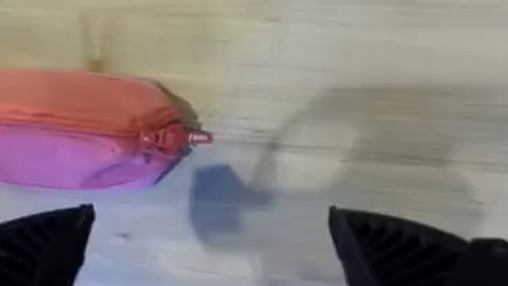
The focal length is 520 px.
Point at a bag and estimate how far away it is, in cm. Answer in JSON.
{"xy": [30, 127], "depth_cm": 30.9}
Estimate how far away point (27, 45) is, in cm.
40.3
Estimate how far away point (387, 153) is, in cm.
36.0
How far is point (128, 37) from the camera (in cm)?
38.8
